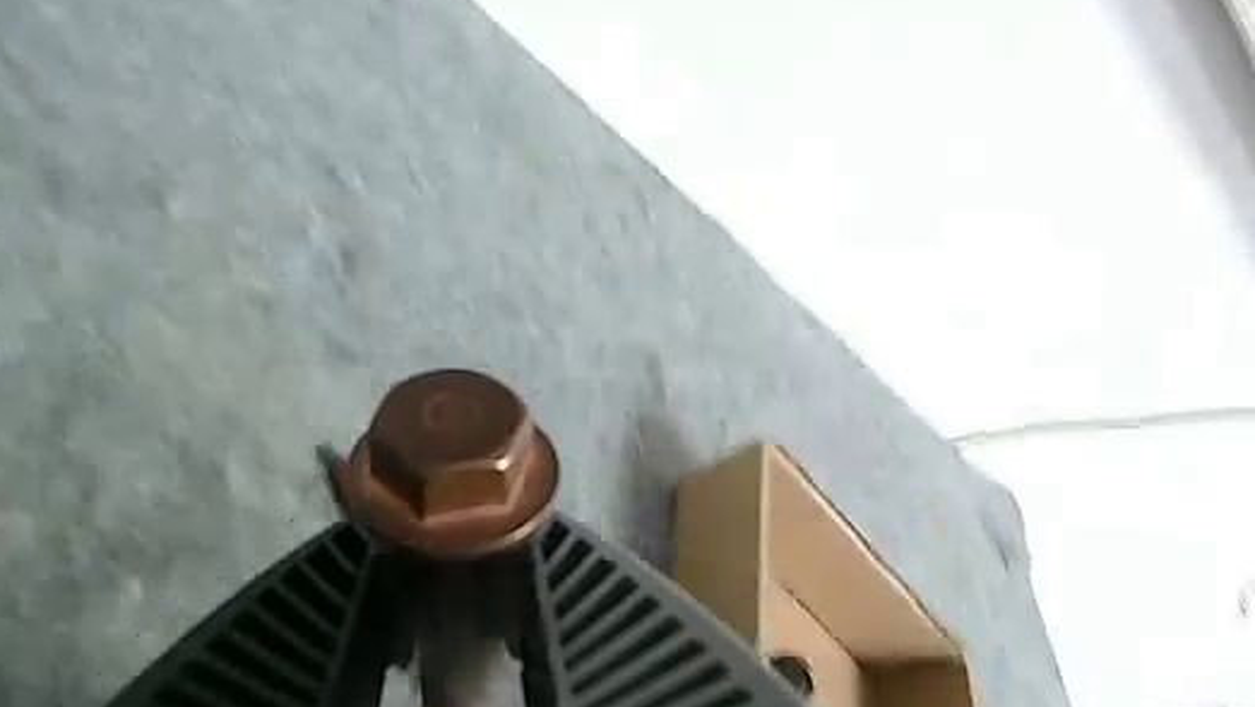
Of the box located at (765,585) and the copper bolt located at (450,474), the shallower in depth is the copper bolt.
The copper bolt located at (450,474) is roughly 2.0 cm across.
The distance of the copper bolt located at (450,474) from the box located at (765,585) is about 27.6 cm.
